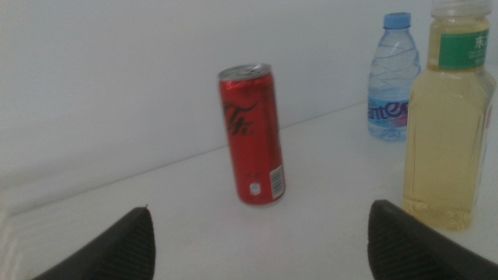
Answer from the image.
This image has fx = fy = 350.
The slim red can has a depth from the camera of 13.3 inches.
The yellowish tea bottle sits 10.9 inches from the camera.
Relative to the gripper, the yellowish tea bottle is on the right.
